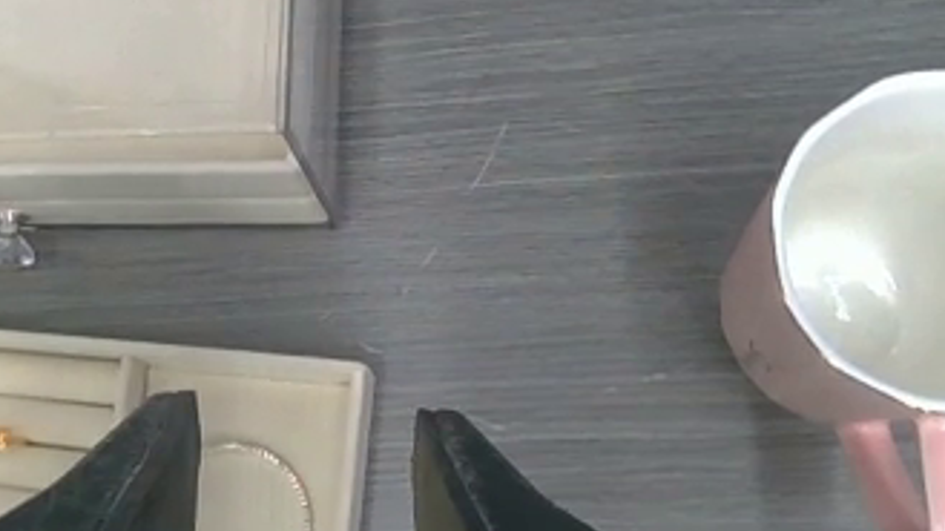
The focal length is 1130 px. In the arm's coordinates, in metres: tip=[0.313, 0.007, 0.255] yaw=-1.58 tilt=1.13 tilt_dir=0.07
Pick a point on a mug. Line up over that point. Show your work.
Mug: pixel (932, 271)
Going straight down, the gripper lands at: (426, 521)
Error right in the picture ≈ 0.160 m
Error up in the picture ≈ 0.075 m
Picture right, in the arm's axes = (cos(yaw), sin(yaw)) = (cos(-1.58), sin(-1.58)) = (-0.009, -1.000)
Picture up, in the arm's axes = (-sin(yaw), cos(yaw)) = (1.000, -0.009)
Move = error right × picture right + error up × picture up = 0.160 × (-0.009, -1.000) + 0.075 × (1.000, -0.009) = (0.074, -0.161) m
New position = tip + move = (0.313, 0.007) + (0.074, -0.161) = (0.387, -0.154) m
Length of the move = √(0.074² + (-0.161)²) = 0.177 m
Lined up before moving (within 0.02 m)? 0.177 ≥ 0.02, so no
